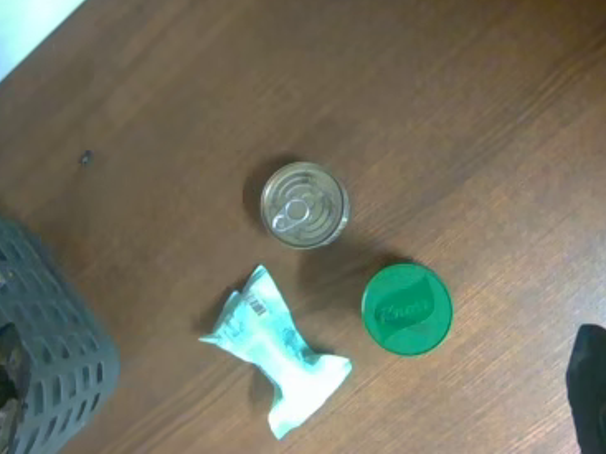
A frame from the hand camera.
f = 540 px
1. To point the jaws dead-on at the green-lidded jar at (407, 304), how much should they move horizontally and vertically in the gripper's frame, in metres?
Right 0.075 m, down 0.189 m.
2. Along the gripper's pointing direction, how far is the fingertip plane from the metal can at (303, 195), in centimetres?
34.3 cm.
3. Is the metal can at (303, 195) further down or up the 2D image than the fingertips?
Up.
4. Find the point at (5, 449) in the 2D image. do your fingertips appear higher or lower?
Higher.
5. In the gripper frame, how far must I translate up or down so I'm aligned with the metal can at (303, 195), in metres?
Down 0.157 m.
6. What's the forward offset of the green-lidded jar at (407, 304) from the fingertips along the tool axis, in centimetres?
23.7 cm.
